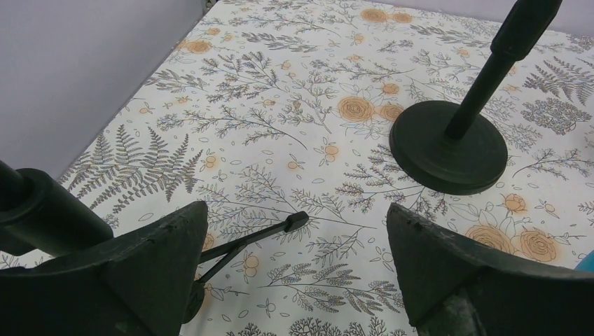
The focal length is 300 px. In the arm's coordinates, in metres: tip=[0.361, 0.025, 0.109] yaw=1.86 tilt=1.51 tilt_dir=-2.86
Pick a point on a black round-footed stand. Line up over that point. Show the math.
Black round-footed stand: pixel (448, 147)
Where the gripper would land: (293, 273)
Gap right in the image ≈ 0.143 m
Gap up in the image ≈ 0.109 m
Image right, in the arm's axes = (cos(yaw), sin(yaw)) = (cos(1.86), sin(1.86)) = (-0.285, 0.958)
Image up, in the arm's axes = (-sin(yaw), cos(yaw)) = (-0.958, -0.285)
Move = gap right * image right + gap up * image up = 0.143 * (-0.285, 0.958) + 0.109 * (-0.958, -0.285) = (-0.145, 0.106) m
Goal = tip + move = (0.361, 0.025) + (-0.145, 0.106) = (0.216, 0.131) m
Length of the move = sqrt((-0.145)^2 + 0.106^2) = 0.180 m
Lined up before moving (within 0.02 m)? 0.180 >= 0.02, so no
